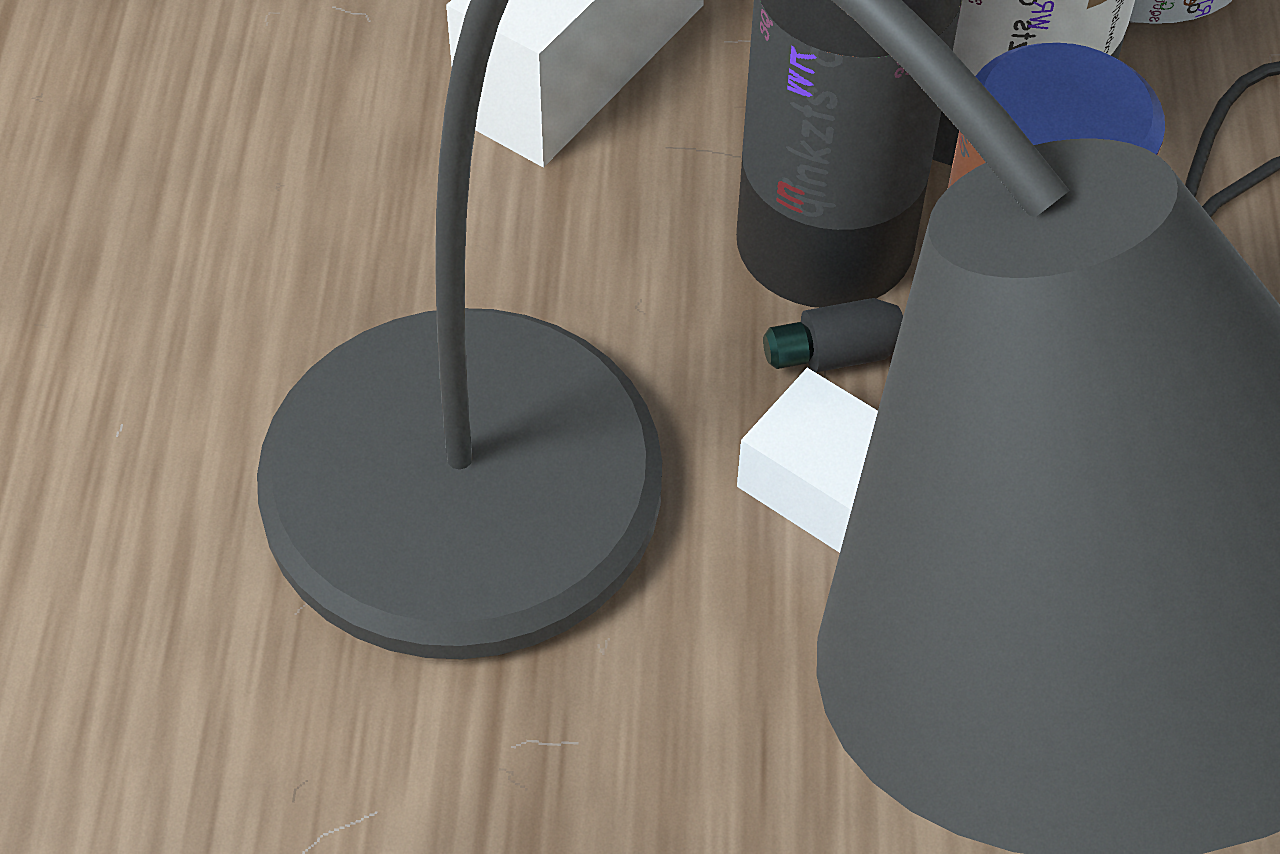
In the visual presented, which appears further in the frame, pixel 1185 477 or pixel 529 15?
pixel 529 15

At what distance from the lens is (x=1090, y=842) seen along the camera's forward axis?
342 mm

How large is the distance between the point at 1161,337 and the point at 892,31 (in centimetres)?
6.5

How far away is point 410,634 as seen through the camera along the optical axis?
1.946 ft

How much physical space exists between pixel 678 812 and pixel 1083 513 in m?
0.274

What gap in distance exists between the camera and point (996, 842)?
1.151 ft

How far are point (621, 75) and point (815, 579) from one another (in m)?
0.209

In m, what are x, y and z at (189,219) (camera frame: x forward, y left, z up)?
(0.699, 0.151, 0.070)

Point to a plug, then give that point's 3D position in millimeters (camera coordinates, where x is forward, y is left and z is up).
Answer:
(836,336), at (651, -62, 28)

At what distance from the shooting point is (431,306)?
67.9 cm

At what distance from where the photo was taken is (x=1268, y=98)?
73.6 centimetres

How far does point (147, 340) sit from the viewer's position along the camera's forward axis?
0.670 meters

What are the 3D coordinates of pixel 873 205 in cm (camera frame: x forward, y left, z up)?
(64.0, -7.2, 6.8)

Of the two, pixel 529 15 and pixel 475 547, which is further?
pixel 529 15

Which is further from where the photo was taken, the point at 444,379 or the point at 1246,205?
the point at 1246,205

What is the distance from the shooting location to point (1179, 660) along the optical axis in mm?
331

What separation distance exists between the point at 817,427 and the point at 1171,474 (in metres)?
0.299

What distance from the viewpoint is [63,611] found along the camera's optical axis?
2.010ft
